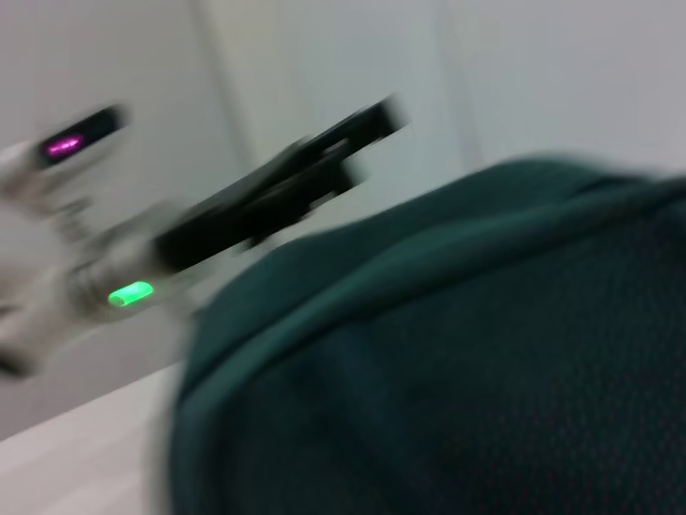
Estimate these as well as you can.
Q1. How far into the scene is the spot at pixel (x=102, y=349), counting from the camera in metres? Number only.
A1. 1.29

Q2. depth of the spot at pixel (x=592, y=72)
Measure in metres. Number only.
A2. 0.54

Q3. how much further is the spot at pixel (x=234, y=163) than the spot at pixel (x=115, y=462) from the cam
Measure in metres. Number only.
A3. 0.72

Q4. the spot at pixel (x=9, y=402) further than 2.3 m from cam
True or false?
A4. False.

